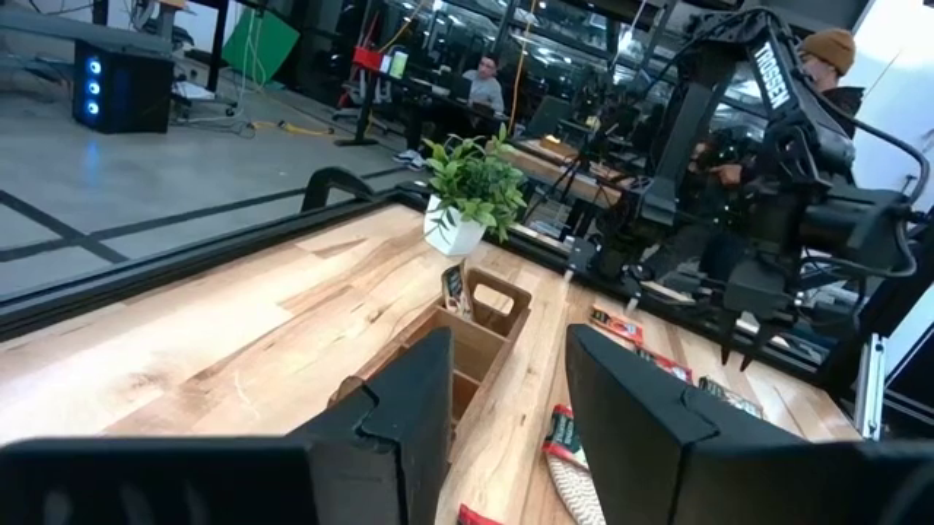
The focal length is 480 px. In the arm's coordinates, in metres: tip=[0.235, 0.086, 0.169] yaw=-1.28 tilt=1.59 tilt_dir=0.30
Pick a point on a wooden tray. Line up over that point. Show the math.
Wooden tray: at (488, 334)
Going straight down, the gripper lands: below the image
Gap right in the image ≈ 0.046 m
Gap up in the image ≈ 0.262 m
Image right, in the arm's axes = (cos(yaw), sin(yaw)) = (cos(-1.28), sin(-1.28)) = (0.287, -0.958)
Image up, in the arm's axes = (-sin(yaw), cos(yaw)) = (0.958, 0.287)
Move = gap right · image right + gap up · image up = 0.046 · (0.287, -0.958) + 0.262 · (0.958, 0.287) = (0.264, 0.031) m
Target = tip + move = (0.235, 0.086) + (0.264, 0.031) = (0.499, 0.117) m
Length of the move = √(0.264² + 0.031²) = 0.266 m
Lined up already (within 0.02 m)? 0.266 ≥ 0.02, so no
